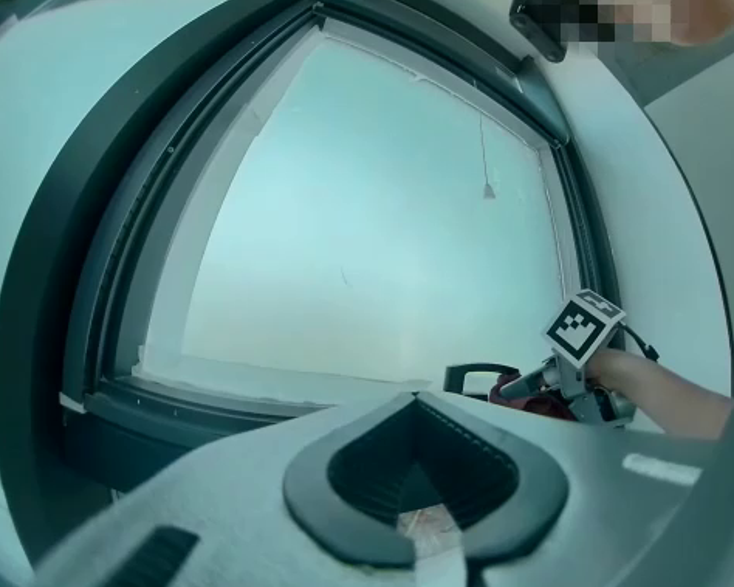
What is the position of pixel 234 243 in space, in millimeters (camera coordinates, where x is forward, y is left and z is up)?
(275, 165, 59)

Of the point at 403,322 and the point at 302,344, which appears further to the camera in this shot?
the point at 403,322

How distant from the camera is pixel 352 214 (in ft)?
1.077

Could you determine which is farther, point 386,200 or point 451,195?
point 451,195

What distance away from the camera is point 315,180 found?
321mm

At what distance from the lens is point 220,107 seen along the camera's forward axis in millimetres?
240

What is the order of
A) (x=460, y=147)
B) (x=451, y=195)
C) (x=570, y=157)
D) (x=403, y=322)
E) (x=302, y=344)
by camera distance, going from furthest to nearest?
1. (x=570, y=157)
2. (x=460, y=147)
3. (x=451, y=195)
4. (x=403, y=322)
5. (x=302, y=344)

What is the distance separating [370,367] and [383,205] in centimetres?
23.8

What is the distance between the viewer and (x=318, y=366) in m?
0.277

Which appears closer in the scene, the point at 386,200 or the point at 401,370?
the point at 401,370

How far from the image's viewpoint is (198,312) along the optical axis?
250mm

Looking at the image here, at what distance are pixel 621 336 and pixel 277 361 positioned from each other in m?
0.691

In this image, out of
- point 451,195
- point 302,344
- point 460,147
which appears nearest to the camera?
point 302,344

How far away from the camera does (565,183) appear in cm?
48.5

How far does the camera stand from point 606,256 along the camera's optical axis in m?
0.399

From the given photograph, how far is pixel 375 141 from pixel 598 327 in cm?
43.0

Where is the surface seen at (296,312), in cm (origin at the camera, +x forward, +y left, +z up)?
(28.3, 8.5, -2.3)

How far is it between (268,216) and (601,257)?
72.0cm

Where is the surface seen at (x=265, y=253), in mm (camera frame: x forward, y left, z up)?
(285, 127, 49)

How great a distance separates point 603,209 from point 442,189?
0.524m

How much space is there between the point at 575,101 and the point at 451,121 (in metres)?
0.645

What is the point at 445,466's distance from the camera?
82mm

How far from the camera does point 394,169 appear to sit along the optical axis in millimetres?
366
